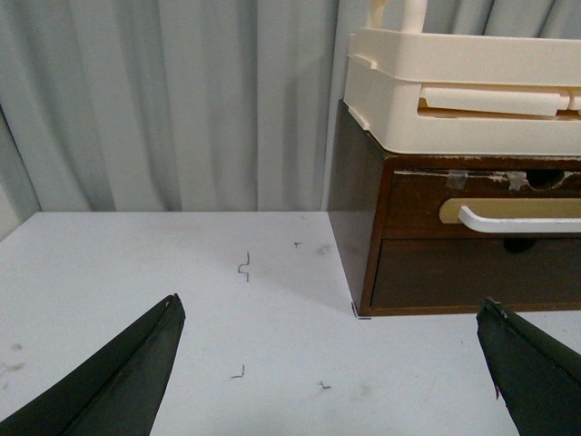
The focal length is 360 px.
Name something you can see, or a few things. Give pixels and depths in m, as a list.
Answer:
- grey curtain (164,101): 0.577 m

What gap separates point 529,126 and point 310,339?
316 mm

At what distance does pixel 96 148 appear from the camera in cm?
61.4

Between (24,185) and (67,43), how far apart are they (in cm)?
26.3

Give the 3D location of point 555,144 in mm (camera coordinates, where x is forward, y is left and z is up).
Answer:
(349, -257, 76)

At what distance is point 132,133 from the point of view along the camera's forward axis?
1.933ft

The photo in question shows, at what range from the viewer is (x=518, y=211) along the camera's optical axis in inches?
14.72

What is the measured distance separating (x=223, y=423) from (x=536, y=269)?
15.29 inches

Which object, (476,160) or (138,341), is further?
(476,160)

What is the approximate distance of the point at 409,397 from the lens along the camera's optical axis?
1.186 ft

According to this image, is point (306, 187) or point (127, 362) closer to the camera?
point (127, 362)

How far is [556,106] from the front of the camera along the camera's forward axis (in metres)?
0.329

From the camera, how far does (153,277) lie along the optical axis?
520 millimetres

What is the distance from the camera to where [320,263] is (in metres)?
0.553

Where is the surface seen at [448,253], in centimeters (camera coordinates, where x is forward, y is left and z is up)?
(40.2, -17.7, -3.4)

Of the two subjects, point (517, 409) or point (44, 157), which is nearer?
point (517, 409)

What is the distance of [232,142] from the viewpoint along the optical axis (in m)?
0.615

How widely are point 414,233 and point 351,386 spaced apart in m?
0.171
